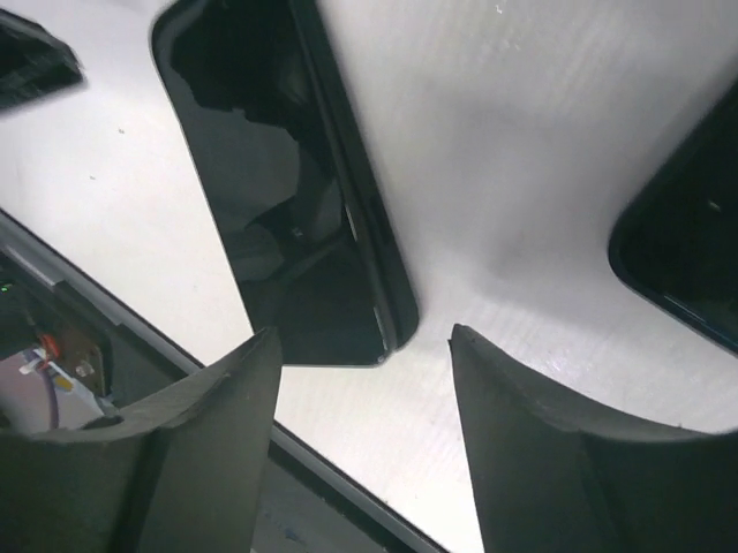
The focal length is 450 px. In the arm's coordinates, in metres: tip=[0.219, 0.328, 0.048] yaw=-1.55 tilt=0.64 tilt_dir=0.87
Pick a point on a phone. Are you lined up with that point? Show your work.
Phone: pixel (271, 196)
Spot straight below the gripper: (407, 294)
Offset right in the image ~ -0.057 m
Offset up in the image ~ 0.033 m
Image right, in the arm's axes = (cos(yaw), sin(yaw)) = (cos(-1.55), sin(-1.55)) = (0.021, -1.000)
Image up, in the arm's axes = (-sin(yaw), cos(yaw)) = (1.000, 0.021)
Move = offset right * image right + offset up * image up = -0.057 * (0.021, -1.000) + 0.033 * (1.000, 0.021) = (0.032, 0.058) m
New position = tip + move = (0.219, 0.328) + (0.032, 0.058) = (0.251, 0.386) m
Distance to move = sqrt(0.032**2 + 0.058**2) = 0.066 m
Lined up (within 0.02 m)? 0.066 >= 0.02, so no
